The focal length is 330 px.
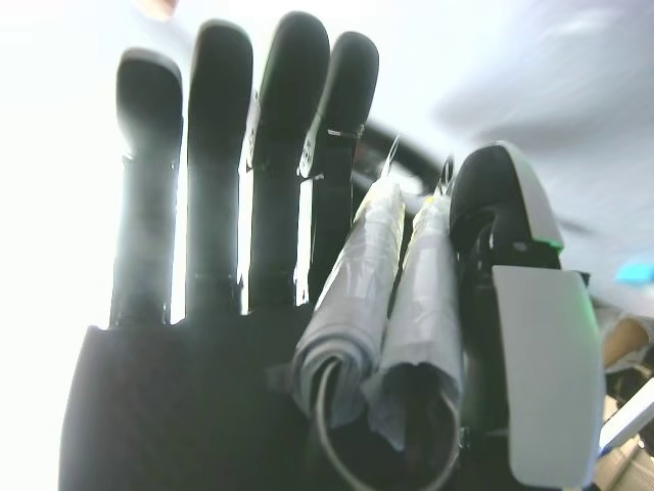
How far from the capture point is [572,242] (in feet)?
1.087

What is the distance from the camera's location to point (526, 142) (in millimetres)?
196
